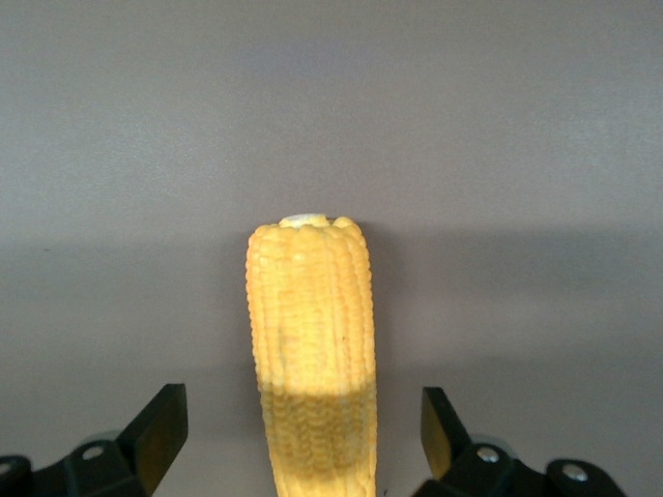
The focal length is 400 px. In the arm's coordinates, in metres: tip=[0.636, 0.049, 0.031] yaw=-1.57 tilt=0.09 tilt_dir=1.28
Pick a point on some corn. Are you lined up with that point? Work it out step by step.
Corn: at (312, 353)
Going straight down, the gripper lands at: (307, 395)
Error right in the picture: about 0.004 m
Error up in the picture: about 0.021 m
Picture right, in the arm's axes = (cos(yaw), sin(yaw)) = (cos(-1.57), sin(-1.57)) = (0.001, -1.000)
Picture up, in the arm's axes = (-sin(yaw), cos(yaw)) = (1.000, 0.001)
Move = error right * picture right + error up * picture up = 0.004 * (0.001, -1.000) + 0.021 * (1.000, 0.001) = (0.021, -0.004) m
New position = tip + move = (0.636, 0.049) + (0.021, -0.004) = (0.657, 0.045) m
Length of the move = sqrt(0.021^2 + (-0.004)^2) = 0.021 m
Lined up (within 0.02 m)? 0.021 >= 0.02, so no
